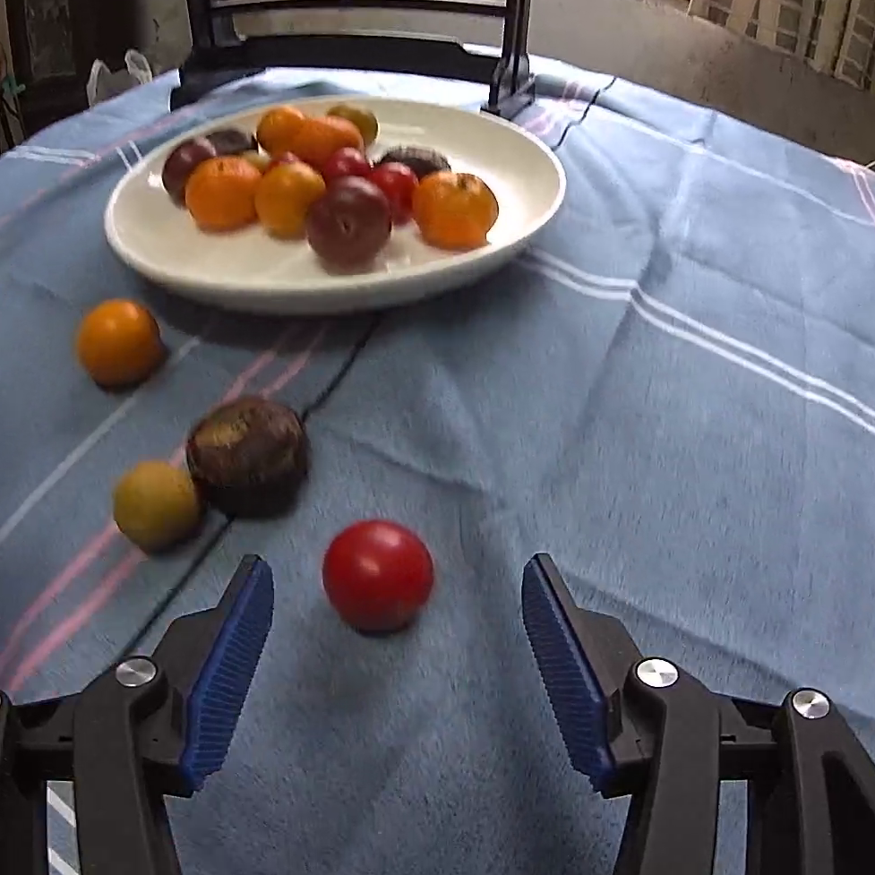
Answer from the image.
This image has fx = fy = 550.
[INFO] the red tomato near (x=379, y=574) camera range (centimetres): 13.5
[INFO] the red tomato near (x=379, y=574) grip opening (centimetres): 2.9
